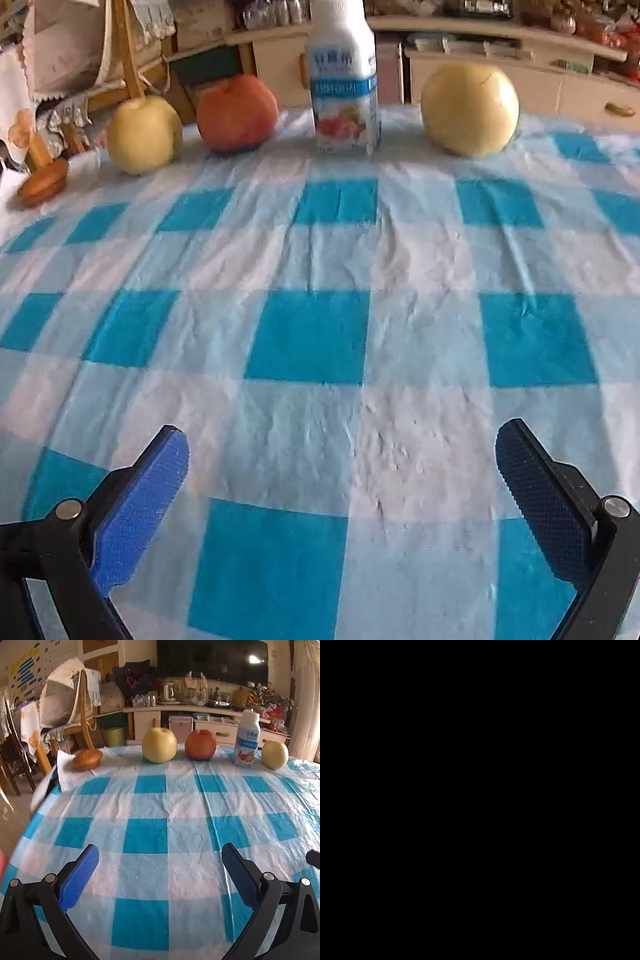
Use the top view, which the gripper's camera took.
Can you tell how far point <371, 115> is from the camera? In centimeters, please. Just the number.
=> 27
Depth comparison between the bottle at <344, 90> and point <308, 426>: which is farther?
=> bottle at <344, 90>
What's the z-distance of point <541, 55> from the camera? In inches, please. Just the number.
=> 37
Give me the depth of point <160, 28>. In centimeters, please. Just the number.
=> 102
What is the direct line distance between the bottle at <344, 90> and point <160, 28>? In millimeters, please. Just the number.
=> 1339
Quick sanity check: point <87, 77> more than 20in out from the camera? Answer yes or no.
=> Yes
